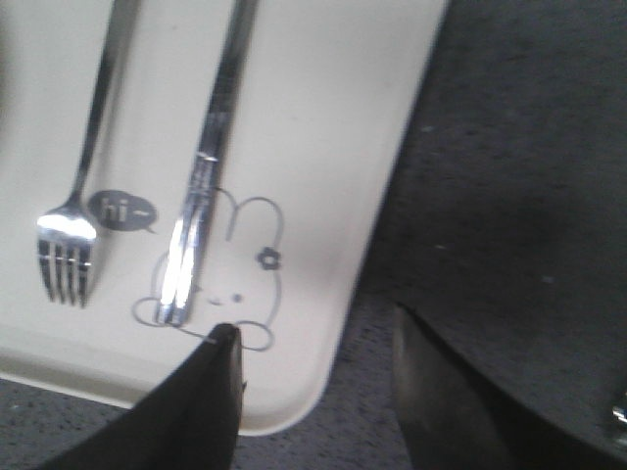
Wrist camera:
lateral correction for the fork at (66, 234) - 0.115 meters left
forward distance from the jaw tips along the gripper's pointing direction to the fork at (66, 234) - 0.107 meters
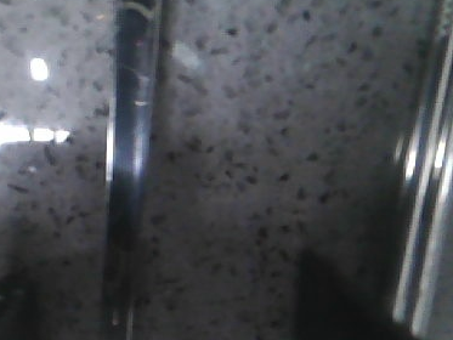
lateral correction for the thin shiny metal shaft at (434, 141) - 0.052 meters right
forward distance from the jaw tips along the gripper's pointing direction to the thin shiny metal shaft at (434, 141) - 0.016 meters
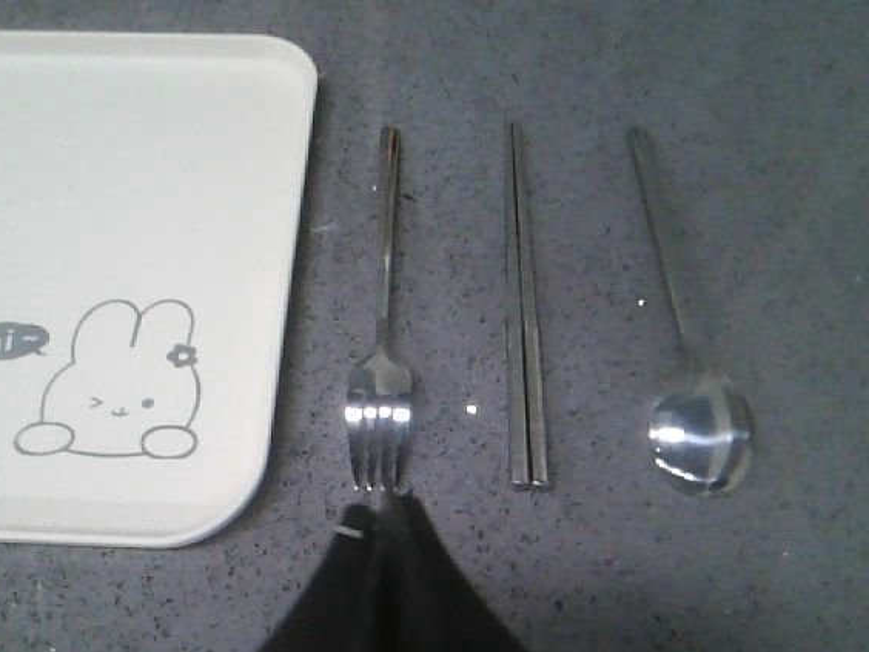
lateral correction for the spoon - 0.119 meters right
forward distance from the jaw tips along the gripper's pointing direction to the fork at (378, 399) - 0.167 meters
